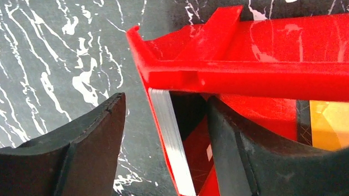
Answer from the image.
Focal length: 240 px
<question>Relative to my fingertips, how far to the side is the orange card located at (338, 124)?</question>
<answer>Something like 10.5cm to the right.</answer>
